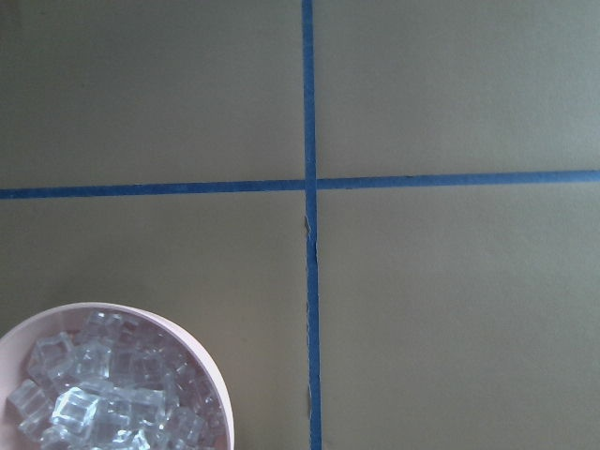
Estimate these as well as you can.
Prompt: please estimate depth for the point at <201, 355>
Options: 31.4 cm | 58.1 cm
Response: 31.4 cm

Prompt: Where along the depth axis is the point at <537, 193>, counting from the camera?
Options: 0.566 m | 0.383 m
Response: 0.383 m

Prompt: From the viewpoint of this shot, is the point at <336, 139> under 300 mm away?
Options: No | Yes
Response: No

